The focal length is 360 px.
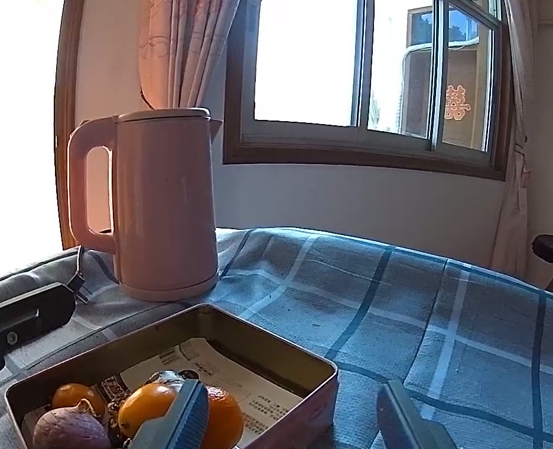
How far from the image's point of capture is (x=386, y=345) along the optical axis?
1.106ft

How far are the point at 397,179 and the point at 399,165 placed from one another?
64 mm

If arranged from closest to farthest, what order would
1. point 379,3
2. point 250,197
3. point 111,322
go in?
1. point 111,322
2. point 250,197
3. point 379,3

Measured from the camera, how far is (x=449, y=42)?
169.9cm

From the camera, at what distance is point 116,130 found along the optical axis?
0.392 m

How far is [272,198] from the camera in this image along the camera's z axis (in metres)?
1.315

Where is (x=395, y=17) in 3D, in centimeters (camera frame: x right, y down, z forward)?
(55.1, -104.1, 150.1)

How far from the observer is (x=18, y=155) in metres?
0.911

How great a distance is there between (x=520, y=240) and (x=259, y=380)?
92.58 inches

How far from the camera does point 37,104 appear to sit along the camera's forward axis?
90.7cm

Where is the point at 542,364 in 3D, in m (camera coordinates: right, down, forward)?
(0.283, 0.134, 0.287)

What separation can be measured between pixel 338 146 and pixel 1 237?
1286 mm

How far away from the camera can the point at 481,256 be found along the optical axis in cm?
211.0

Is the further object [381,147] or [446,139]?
[446,139]

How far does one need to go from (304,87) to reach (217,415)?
4.521ft

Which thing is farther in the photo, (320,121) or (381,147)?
(381,147)

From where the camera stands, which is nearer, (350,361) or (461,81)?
(350,361)

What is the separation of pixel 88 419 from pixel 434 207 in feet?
6.098

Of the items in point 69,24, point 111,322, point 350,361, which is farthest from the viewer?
point 69,24

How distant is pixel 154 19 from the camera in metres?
0.909

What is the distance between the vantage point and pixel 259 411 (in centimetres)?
24.6

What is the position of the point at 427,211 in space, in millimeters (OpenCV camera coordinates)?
(763, -85, 1742)

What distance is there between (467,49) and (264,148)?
5.033 ft
